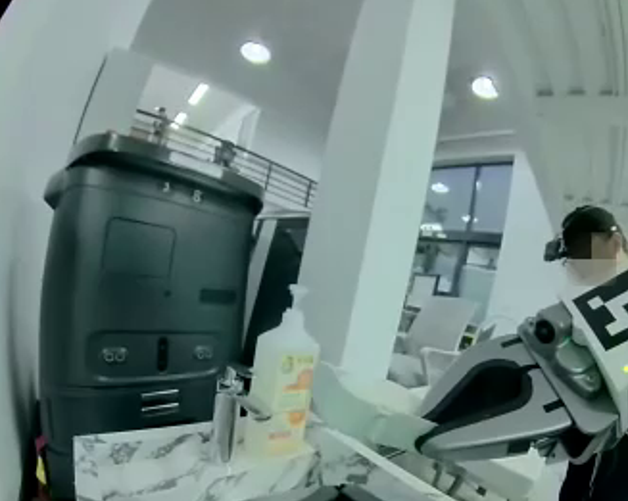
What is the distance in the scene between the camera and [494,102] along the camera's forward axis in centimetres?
394.3

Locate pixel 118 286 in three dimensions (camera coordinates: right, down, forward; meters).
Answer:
(-0.448, 0.061, 0.608)

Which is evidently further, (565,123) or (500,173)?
(500,173)

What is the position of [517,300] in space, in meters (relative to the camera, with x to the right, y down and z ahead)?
(3.515, 0.691, 4.294)

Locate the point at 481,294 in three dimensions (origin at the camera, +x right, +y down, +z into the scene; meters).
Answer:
(3.166, 0.708, 4.963)

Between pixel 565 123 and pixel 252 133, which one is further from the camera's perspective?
pixel 252 133

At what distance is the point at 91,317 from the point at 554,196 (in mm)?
4114

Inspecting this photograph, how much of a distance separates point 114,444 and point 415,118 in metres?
0.972

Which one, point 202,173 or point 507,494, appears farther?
point 202,173

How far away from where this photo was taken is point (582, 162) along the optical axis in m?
2.222

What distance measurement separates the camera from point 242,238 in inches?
33.73

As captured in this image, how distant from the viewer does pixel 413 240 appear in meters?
0.800

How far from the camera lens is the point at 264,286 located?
1.145 meters

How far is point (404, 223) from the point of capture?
770mm

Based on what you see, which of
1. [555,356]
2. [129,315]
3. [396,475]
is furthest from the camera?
[129,315]

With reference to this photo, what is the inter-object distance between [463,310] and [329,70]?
5.080m

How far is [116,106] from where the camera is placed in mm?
1468

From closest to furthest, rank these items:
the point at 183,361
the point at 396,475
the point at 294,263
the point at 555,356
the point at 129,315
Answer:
the point at 555,356 → the point at 396,475 → the point at 129,315 → the point at 183,361 → the point at 294,263

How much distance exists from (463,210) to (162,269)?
604.5 cm

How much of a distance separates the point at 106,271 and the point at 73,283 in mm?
79

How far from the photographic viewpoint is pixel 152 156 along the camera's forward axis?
0.617m

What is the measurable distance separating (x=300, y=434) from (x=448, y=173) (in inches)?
263.21

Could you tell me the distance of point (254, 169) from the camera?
5938 millimetres
